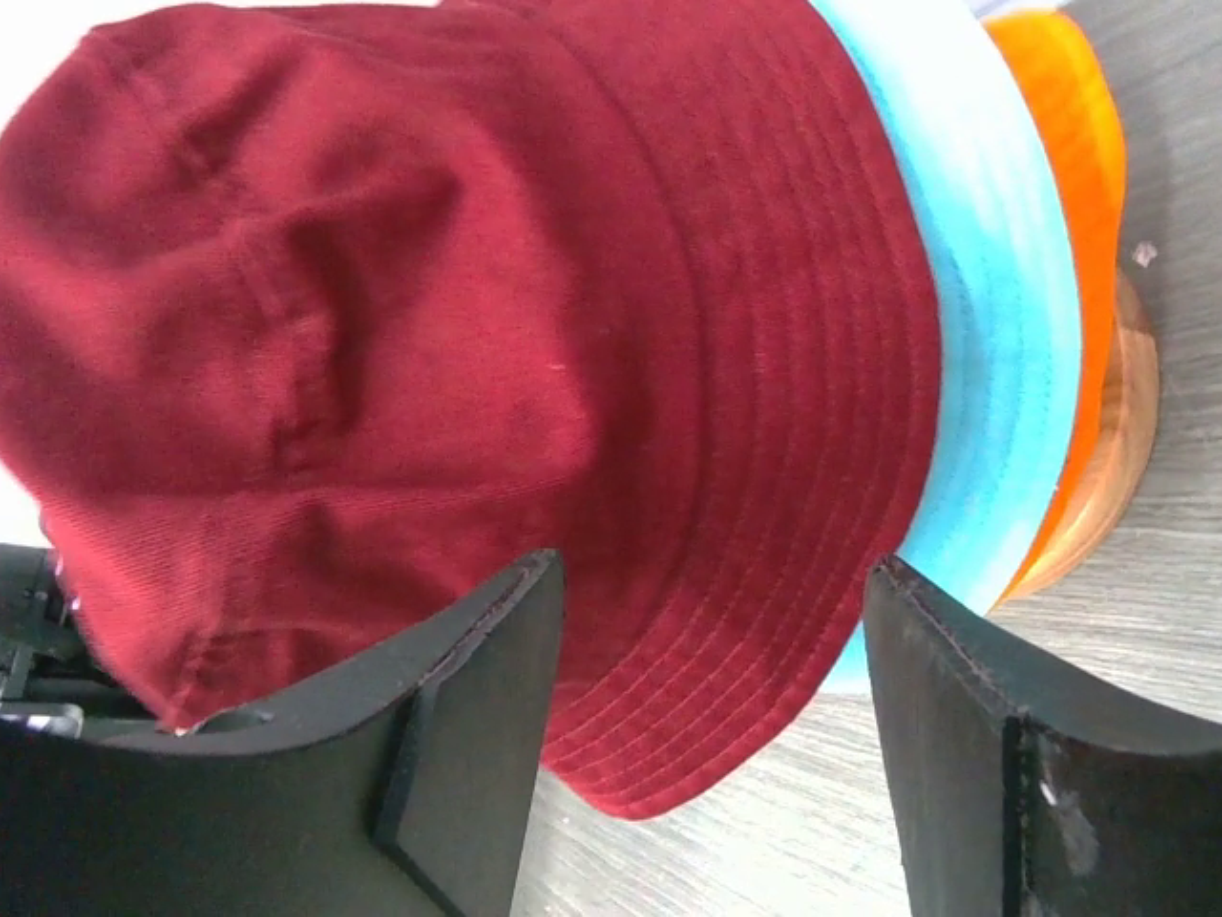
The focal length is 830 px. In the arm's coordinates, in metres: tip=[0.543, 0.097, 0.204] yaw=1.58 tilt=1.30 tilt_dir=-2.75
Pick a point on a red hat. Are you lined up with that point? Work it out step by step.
Red hat: pixel (445, 285)
Spot straight below the gripper: (1190, 606)
Gap right in the image ~ -0.026 m
Gap up in the image ~ 0.052 m
Image right, in the arm's axes = (cos(yaw), sin(yaw)) = (cos(1.58), sin(1.58)) = (-0.009, 1.000)
Image up, in the arm's axes = (-sin(yaw), cos(yaw)) = (-1.000, -0.009)
Move = gap right * image right + gap up * image up = -0.026 * (-0.009, 1.000) + 0.052 * (-1.000, -0.009) = (-0.052, -0.026) m
New position = tip + move = (0.543, 0.097) + (-0.052, -0.026) = (0.491, 0.071) m
Length of the move = sqrt((-0.052)**2 + (-0.026)**2) = 0.058 m
Lined up (within 0.02 m)? 0.058 >= 0.02, so no
